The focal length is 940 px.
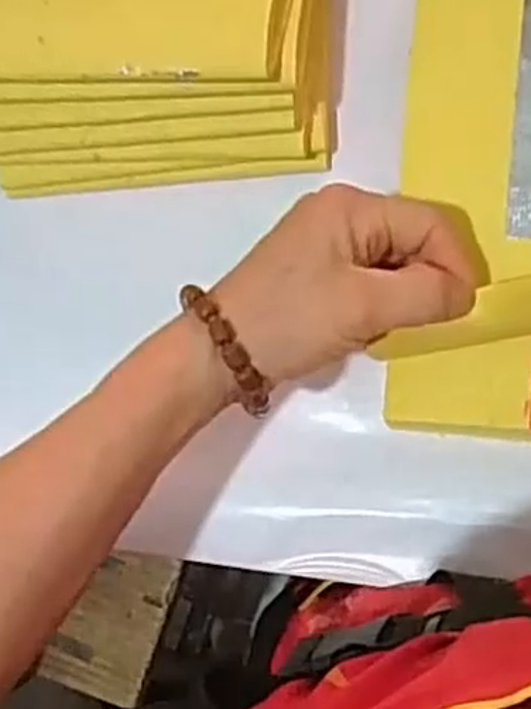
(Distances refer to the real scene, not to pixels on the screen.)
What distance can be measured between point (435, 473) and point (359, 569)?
0.059 metres

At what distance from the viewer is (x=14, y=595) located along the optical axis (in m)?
0.301

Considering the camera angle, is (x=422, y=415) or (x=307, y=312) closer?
(x=307, y=312)

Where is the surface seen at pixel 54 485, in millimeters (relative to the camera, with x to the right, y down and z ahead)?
(-71, 45, 318)

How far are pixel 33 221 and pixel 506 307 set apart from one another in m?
0.271

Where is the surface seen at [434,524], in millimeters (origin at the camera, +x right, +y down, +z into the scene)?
(80, 80, 436)

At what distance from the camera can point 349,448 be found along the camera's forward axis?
44.8 centimetres

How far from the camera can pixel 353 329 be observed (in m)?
0.333

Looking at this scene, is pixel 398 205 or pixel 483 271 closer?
pixel 398 205

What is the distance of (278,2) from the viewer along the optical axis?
1.304 ft

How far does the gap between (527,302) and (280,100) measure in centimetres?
14.0

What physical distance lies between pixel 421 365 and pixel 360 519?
9.0cm

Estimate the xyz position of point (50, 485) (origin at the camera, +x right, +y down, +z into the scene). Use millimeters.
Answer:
(-73, 45, 318)

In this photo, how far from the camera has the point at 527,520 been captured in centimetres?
42.5

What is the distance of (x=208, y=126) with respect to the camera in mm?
429

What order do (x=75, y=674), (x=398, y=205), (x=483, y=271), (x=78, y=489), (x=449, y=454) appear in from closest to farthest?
1. (x=78, y=489)
2. (x=398, y=205)
3. (x=483, y=271)
4. (x=449, y=454)
5. (x=75, y=674)

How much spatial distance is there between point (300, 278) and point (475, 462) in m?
0.150

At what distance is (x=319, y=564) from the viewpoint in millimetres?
443

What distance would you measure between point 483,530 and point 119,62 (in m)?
0.256

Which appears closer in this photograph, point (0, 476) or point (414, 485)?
point (0, 476)

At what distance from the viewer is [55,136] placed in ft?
1.466

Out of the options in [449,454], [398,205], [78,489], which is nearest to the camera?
[78,489]

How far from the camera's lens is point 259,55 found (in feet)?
1.293
